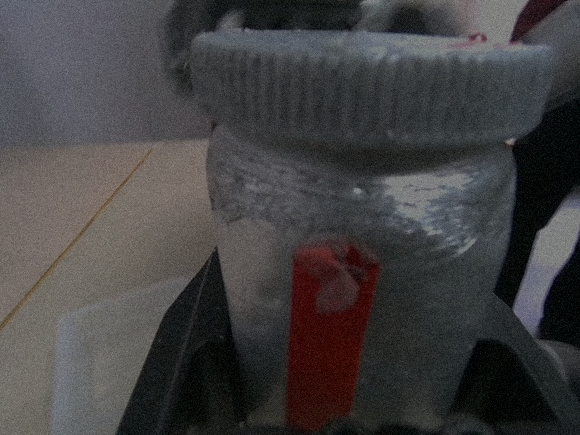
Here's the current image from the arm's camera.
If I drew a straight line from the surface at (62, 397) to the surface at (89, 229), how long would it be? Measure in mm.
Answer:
Approximately 210 millimetres.
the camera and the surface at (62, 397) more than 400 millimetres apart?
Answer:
No.
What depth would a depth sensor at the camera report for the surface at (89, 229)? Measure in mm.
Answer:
Approximately 384 millimetres.
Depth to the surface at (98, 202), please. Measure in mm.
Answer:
Approximately 432 millimetres.
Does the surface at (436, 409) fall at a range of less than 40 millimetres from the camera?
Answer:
No.
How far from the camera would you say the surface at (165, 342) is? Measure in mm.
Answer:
Approximately 60 millimetres.
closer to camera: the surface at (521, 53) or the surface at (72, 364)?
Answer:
The surface at (521, 53).
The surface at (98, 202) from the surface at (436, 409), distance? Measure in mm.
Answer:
Approximately 454 millimetres.
